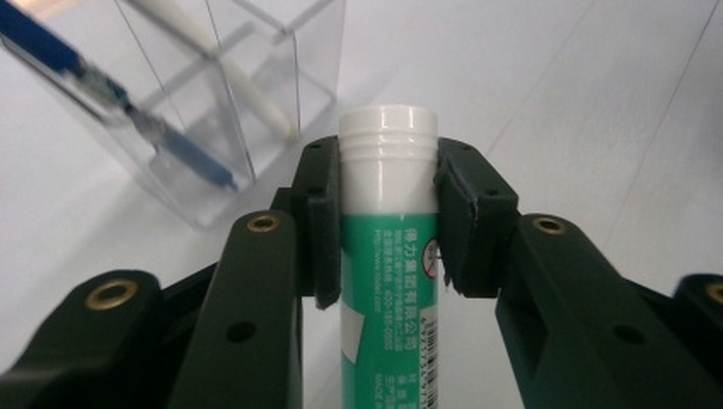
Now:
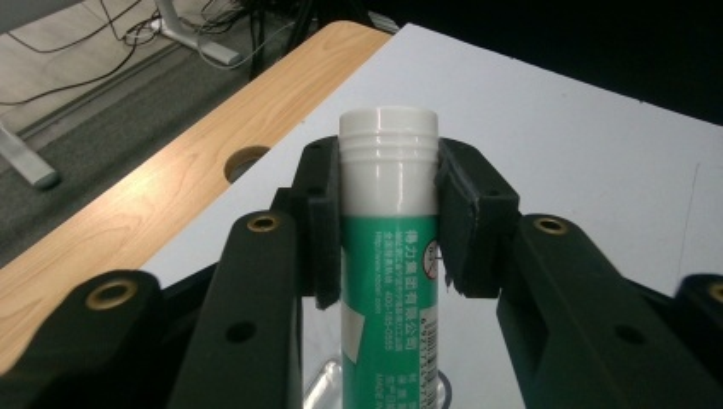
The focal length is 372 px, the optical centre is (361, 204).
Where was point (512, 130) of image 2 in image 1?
out of view
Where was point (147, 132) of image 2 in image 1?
out of view
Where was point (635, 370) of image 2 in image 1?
on the gripper
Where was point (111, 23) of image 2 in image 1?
out of view
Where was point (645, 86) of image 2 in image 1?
out of view
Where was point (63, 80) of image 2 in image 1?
out of view
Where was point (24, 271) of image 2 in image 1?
out of view
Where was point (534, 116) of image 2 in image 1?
out of view
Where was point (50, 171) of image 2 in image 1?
out of view
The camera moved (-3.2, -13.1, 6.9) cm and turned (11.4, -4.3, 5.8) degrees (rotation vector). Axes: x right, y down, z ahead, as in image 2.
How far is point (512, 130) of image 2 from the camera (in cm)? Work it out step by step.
In image 1: out of view, so can't triangulate
Estimated depth ≈ 32.1 cm
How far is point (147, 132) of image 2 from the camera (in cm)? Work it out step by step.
In image 1: out of view, so can't triangulate
Estimated depth ≈ 123.8 cm
